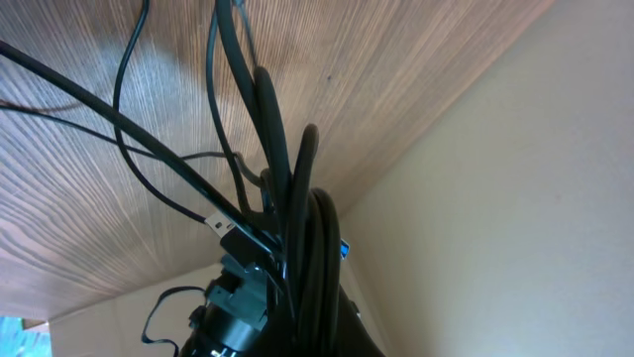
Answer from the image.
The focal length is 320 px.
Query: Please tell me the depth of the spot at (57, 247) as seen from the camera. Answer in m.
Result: 0.429
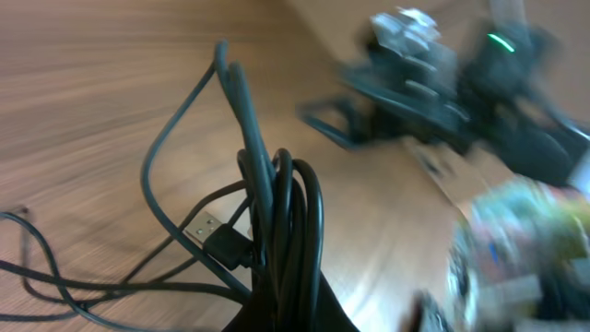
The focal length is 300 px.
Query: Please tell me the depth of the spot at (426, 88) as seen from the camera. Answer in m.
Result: 0.243
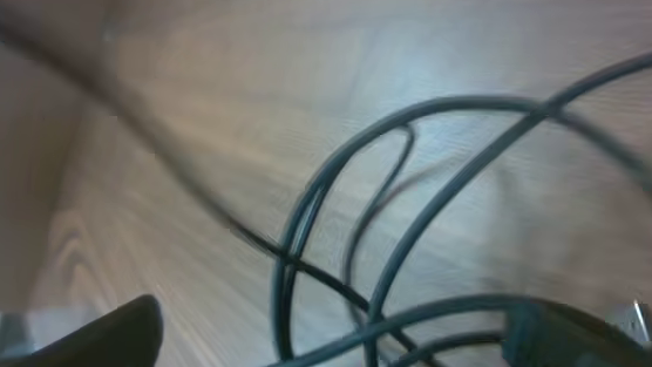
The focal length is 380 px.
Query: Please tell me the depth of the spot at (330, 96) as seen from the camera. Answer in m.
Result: 0.232
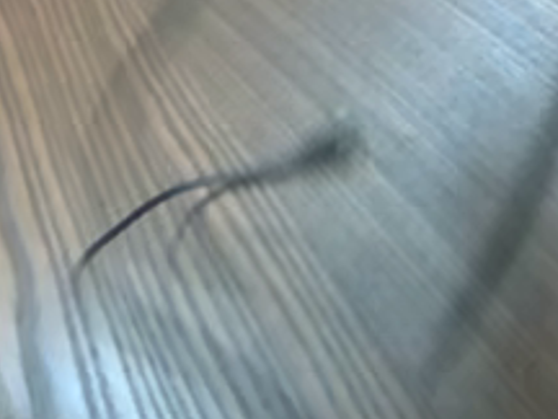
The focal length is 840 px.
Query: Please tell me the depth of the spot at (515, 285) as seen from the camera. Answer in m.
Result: 0.276
